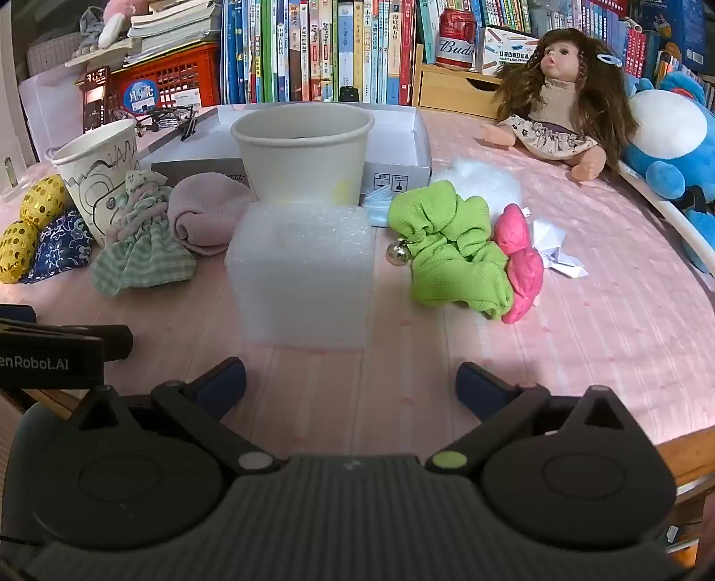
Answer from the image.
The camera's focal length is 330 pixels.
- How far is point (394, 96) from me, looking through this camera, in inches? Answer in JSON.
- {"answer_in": 22.2}
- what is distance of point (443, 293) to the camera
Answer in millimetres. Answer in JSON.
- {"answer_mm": 169}
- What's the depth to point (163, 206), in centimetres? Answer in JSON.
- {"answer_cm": 18.9}
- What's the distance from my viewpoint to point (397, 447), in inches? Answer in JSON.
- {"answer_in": 5.0}
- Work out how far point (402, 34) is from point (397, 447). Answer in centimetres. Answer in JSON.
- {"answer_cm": 62.6}
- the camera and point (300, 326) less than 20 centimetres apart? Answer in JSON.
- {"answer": true}
